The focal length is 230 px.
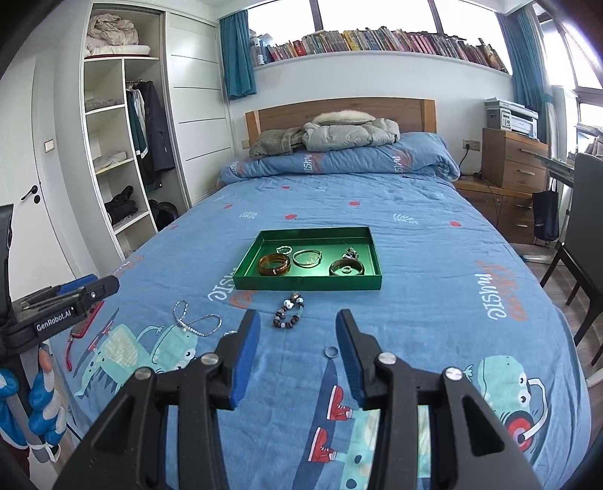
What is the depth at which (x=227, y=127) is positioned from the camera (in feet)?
6.111

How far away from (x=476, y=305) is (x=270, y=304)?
40.3 centimetres

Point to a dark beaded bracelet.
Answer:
(288, 314)

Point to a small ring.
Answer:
(331, 351)

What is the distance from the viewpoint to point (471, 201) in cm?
124.2

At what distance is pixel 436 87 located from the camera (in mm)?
1212

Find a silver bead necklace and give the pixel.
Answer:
(196, 320)

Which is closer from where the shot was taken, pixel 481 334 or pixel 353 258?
pixel 481 334

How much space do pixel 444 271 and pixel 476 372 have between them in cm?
26.3

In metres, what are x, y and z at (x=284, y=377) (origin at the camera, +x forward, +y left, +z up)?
(0.297, 0.020, -0.177)

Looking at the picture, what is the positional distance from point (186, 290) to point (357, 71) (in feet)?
6.185

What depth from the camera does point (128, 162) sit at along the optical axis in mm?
1113

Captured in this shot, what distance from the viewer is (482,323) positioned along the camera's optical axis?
0.966 feet

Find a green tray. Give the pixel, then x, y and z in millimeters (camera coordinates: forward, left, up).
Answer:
(305, 284), at (445, -14, -59)

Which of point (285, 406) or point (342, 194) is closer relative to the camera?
point (285, 406)

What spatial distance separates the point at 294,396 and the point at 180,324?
275 mm

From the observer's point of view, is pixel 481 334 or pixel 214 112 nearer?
pixel 481 334

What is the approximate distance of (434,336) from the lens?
30.8 cm

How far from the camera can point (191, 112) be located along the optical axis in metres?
1.404

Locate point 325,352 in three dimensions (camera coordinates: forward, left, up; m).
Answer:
(0.321, -0.040, -0.146)

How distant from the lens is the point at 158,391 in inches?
2.47
